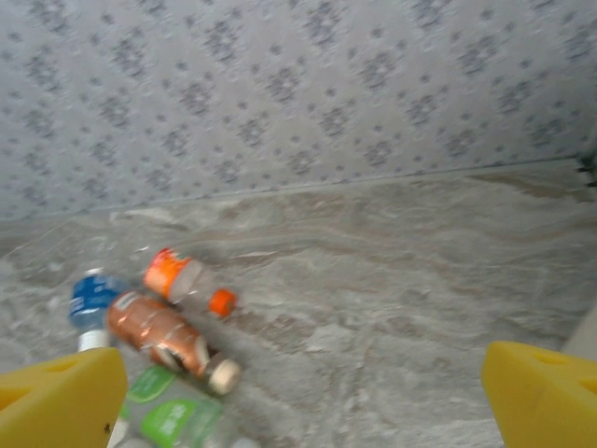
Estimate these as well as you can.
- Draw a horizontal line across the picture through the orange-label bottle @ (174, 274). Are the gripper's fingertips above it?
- No
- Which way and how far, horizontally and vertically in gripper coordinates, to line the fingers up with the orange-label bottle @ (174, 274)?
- 15.2 centimeters left; 17.2 centimeters down
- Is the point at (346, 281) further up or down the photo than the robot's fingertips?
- Up
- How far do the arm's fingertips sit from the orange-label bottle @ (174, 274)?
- Roughly 38.2 centimeters
